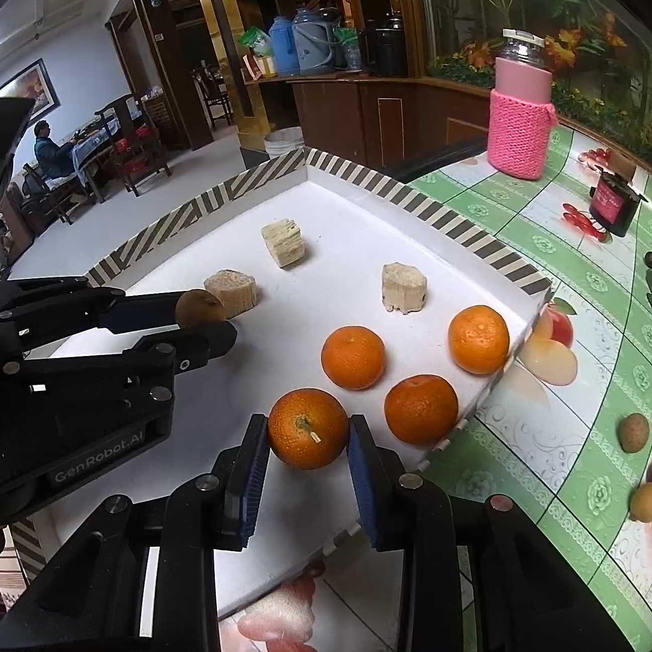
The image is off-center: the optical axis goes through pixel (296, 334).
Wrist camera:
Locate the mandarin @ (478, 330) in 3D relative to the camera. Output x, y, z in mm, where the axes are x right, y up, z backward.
(80, 6, -129)

